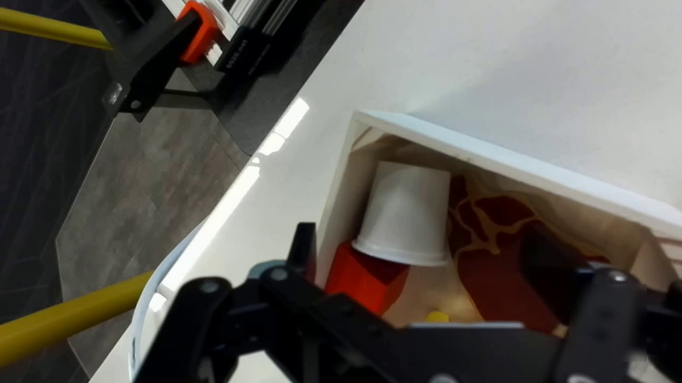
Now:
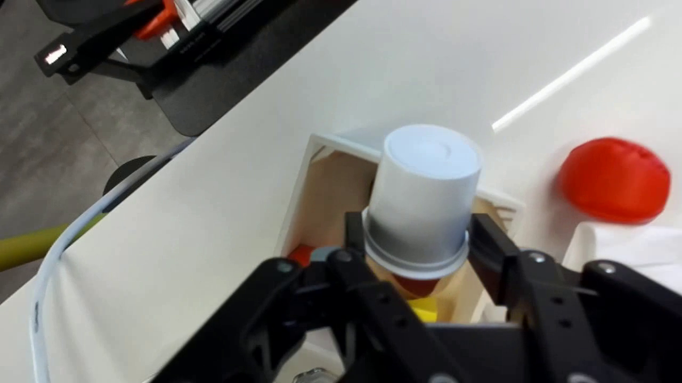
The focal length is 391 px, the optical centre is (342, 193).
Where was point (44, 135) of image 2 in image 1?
[200, 172]
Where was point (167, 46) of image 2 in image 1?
[213, 63]
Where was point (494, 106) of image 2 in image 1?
[640, 41]
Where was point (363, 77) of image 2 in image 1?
[424, 45]
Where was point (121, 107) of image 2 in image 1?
hidden
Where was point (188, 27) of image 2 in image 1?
[229, 38]
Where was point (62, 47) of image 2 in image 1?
[118, 85]
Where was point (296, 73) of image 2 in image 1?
[342, 60]
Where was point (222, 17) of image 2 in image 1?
[264, 19]
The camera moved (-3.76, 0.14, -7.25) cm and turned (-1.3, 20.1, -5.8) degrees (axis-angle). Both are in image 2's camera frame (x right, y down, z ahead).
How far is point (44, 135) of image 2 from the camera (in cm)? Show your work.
Match in image 1: (200, 172)
Lens distortion: small
Without the rotation = (200, 172) rotated by (1.3, -20.1, 5.8) degrees = (17, 132)
Parallax in x = 17 - 44 = -27 px
Pixels from centre = 17 - 342 = -325 px
Depth = (focal length * move right - pixels from centre * move ahead) / parallax = (391 * (-3.76) - (-325) * (-7.25)) / (-27) = (-1470.16 - 2356.25) / (-27) = -3826.41 / (-27) = 141.7 cm
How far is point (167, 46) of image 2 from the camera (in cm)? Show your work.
Match in image 1: (213, 63)
Lens distortion: small
Without the rotation = (213, 63) rotated by (1.3, -20.1, 5.8) degrees = (50, 2)
Parallax in x = 50 - 167 = -117 px
Pixels from centre = 50 - 342 = -292 px
Depth = (focal length * move right - pixels from centre * move ahead) / parallax = (391 * (-3.76) - (-292) * (-7.25)) / (-117) = (-1470.16 - 2117) / (-117) = -3587.16 / (-117) = 30.7 cm
